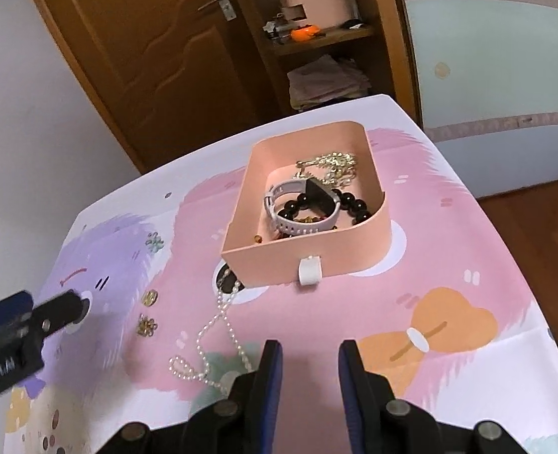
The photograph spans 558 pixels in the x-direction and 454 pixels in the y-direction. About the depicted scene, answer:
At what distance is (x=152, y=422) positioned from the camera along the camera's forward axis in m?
0.201

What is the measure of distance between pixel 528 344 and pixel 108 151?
168.1cm

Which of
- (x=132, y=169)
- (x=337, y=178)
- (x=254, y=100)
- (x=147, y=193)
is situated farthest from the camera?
(x=132, y=169)

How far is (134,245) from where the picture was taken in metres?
0.390

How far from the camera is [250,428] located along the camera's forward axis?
0.064 metres

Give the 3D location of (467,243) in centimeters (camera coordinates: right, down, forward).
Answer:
(15.2, 0.9, 21.6)

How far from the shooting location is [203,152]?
506mm

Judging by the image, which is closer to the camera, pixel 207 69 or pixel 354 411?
pixel 354 411

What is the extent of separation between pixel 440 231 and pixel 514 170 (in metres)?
1.068

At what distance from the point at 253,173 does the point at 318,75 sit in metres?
0.955

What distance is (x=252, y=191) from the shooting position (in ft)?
1.044

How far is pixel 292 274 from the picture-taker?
244 millimetres

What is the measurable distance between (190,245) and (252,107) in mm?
1251

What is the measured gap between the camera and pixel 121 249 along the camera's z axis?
39.8cm

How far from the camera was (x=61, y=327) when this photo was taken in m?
0.144

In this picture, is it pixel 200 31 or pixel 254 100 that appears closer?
pixel 200 31

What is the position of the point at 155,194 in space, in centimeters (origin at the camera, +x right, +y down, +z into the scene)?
(-19.9, -5.6, 46.9)

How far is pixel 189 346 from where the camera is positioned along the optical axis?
0.798ft

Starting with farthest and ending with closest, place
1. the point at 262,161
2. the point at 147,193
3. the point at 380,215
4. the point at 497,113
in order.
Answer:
the point at 497,113
the point at 147,193
the point at 262,161
the point at 380,215

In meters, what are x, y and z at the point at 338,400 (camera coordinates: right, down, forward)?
(0.037, 0.110, 0.171)

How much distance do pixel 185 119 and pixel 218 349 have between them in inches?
56.61

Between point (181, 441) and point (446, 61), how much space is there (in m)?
0.946

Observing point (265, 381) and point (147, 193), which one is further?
point (147, 193)
